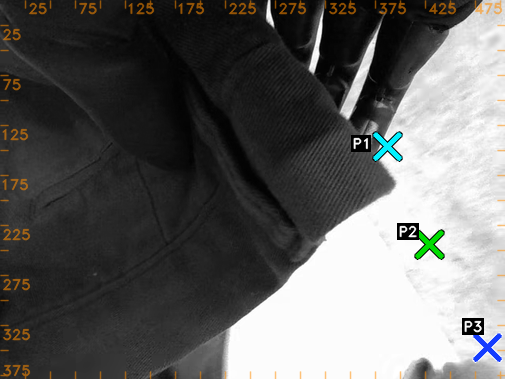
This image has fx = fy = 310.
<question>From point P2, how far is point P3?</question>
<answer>20.7 cm</answer>
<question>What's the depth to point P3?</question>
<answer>57.4 cm</answer>
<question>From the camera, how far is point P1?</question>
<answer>63.4 cm</answer>
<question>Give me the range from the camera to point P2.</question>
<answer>60.8 cm</answer>
